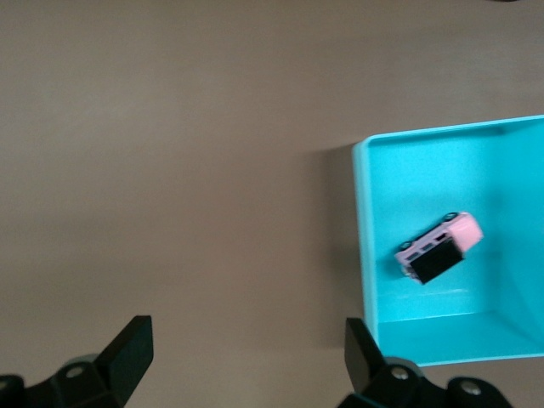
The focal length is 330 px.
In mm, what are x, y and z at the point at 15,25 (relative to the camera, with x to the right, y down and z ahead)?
(-368, -256, 466)

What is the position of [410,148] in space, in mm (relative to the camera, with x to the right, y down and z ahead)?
(206, -86, 493)

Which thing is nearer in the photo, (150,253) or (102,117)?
(102,117)

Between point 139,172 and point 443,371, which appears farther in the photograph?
point 443,371

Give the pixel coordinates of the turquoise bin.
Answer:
(363, 230)

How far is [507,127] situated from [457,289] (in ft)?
0.863

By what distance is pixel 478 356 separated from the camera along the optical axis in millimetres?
452

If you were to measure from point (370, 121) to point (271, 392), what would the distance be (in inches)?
19.12

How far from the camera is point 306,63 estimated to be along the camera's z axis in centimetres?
47.2

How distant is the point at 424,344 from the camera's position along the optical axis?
0.488m

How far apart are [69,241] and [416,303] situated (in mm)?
578

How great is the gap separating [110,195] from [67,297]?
0.640 ft

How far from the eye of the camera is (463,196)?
20.02 inches

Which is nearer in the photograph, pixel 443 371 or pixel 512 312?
pixel 512 312

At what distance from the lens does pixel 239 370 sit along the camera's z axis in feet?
1.867

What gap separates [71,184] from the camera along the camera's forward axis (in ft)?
1.670

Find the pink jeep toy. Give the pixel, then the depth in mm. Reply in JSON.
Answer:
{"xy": [439, 250], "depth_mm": 473}

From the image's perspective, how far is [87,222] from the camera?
521 mm

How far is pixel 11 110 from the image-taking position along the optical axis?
19.23 inches
